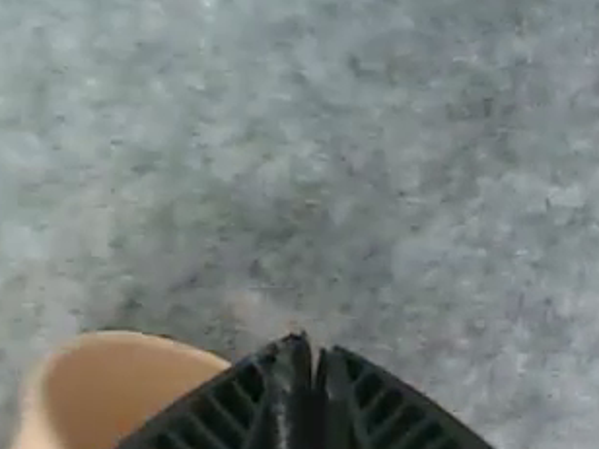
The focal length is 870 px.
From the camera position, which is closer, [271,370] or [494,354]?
[271,370]

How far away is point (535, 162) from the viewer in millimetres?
194

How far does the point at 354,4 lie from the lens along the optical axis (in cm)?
19.0

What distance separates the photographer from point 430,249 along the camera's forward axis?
19.6 cm

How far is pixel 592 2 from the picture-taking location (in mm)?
190

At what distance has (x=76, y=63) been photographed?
0.628 ft

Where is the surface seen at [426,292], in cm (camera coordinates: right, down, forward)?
(2.9, 1.5, 19.7)

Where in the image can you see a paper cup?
(105,430)

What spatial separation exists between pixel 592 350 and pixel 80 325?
11.5cm

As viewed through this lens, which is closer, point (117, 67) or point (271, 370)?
point (271, 370)

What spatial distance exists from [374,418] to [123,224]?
9.6cm

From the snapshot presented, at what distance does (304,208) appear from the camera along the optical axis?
0.195 m

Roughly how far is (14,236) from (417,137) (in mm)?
90

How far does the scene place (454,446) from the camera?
107 mm

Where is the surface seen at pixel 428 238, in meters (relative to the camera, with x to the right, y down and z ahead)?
(0.029, 0.003, 0.195)

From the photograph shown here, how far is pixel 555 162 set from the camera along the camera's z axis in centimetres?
19.4
